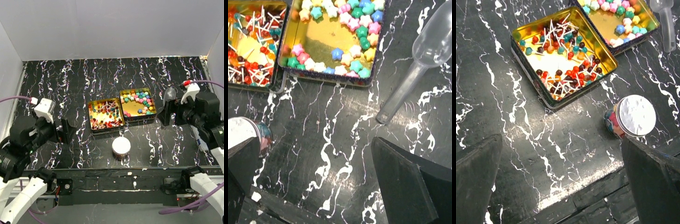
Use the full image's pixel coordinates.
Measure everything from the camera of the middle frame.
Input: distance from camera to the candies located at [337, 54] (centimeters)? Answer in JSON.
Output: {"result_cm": 38.2}
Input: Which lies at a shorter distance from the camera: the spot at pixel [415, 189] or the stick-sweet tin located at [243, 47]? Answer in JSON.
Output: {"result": "spot at pixel [415, 189]"}
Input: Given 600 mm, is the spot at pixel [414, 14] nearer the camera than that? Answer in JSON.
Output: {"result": true}
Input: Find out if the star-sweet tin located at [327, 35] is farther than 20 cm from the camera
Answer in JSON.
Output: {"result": true}
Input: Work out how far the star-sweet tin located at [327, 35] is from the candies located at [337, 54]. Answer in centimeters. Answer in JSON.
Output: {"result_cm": 5.3}
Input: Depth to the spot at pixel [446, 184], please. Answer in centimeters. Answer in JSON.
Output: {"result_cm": 6.7}
